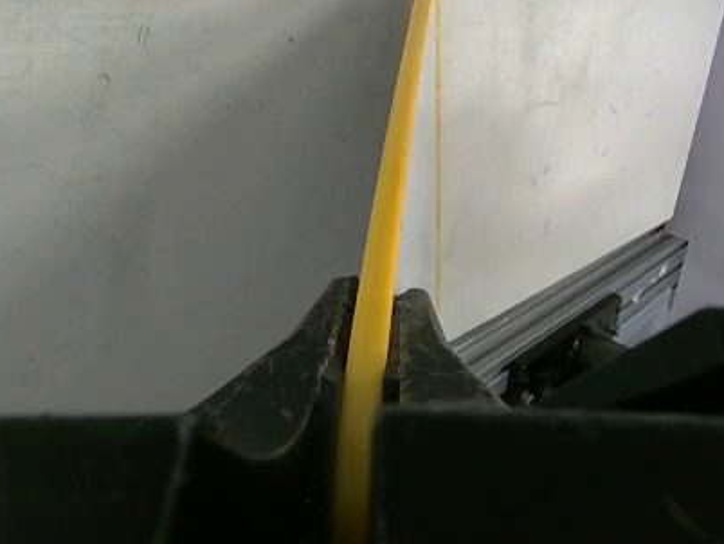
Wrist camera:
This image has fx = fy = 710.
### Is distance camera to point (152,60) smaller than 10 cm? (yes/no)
no

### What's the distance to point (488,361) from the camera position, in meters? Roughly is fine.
about 0.54 m

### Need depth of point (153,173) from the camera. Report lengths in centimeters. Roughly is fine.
about 26 cm

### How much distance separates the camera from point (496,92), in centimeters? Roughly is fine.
about 41 cm

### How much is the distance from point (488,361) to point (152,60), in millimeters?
about 367 mm

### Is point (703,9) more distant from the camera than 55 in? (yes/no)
no

